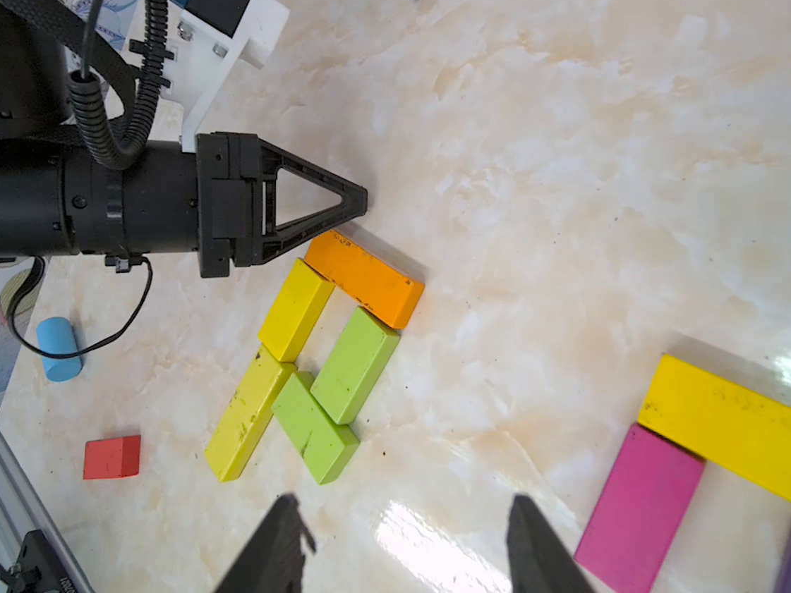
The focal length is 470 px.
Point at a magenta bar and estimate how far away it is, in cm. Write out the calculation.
Location: (639, 514)
Edges: (607, 584), (670, 442)
Apparent size = sqrt((670 - 607)^2 + (584 - 442)^2) = 155 px
Physical size: about 6.0 cm
Distance from the camera = focal length * physical size / apparent size = 470 * 6.0 / 155 = 18.2 cm
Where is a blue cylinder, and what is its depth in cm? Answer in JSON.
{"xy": [57, 342], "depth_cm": 47.5}
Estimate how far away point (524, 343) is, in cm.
24.8
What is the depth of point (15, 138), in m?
0.210
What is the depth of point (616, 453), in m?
0.216
